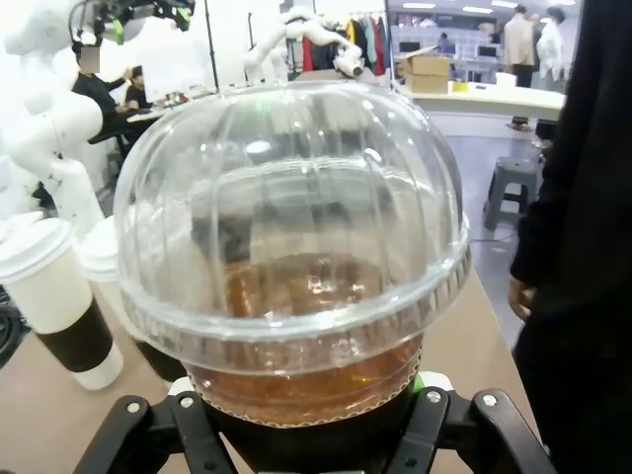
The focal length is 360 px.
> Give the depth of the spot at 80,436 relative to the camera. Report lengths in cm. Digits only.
25
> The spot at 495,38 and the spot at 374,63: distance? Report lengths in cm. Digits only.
222
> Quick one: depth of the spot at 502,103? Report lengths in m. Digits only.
1.52
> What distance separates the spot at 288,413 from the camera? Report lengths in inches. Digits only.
3
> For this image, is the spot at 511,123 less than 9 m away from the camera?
yes
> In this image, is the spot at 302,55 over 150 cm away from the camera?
yes
